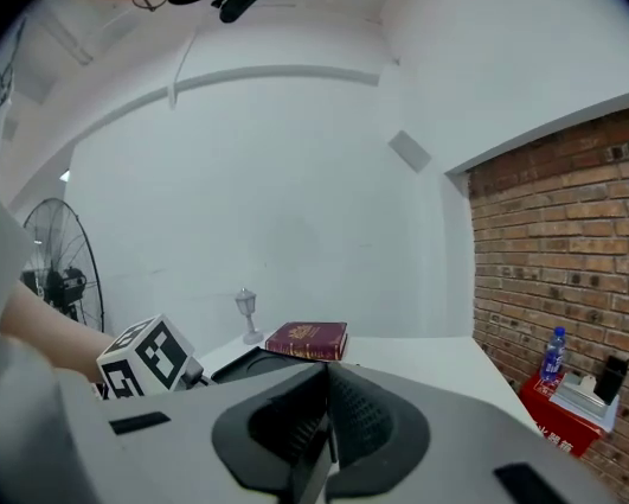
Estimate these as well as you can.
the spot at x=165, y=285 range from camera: 31.5 in
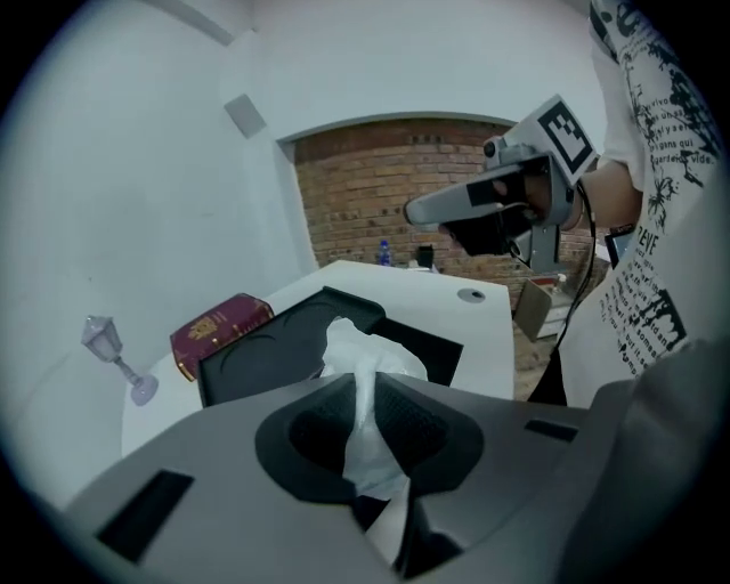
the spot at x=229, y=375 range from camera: 6.9 in
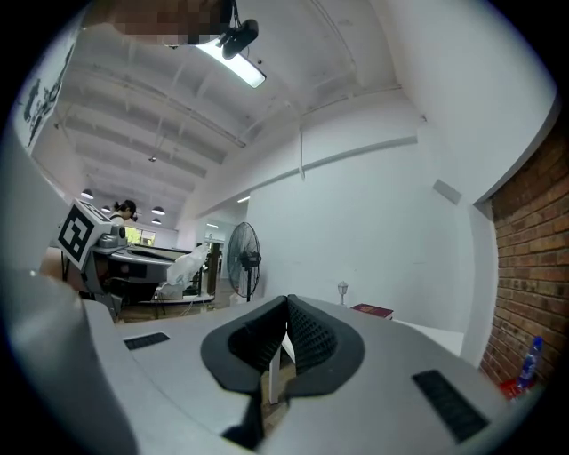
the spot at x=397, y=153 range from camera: 39.8 in
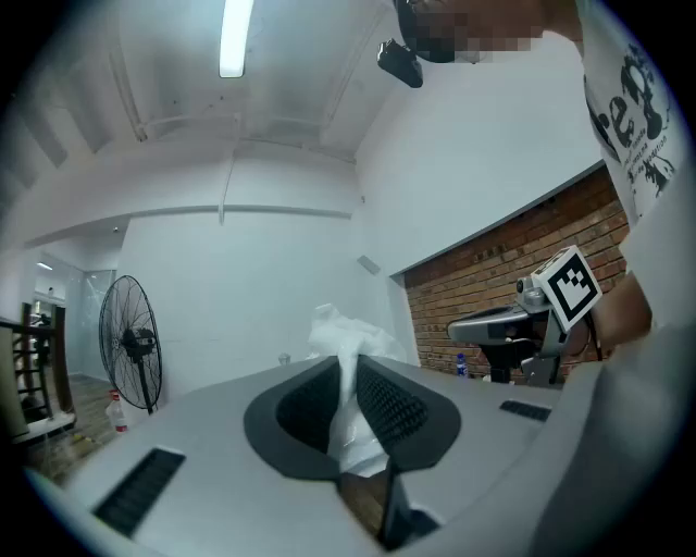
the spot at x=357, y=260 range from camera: 67.2 in
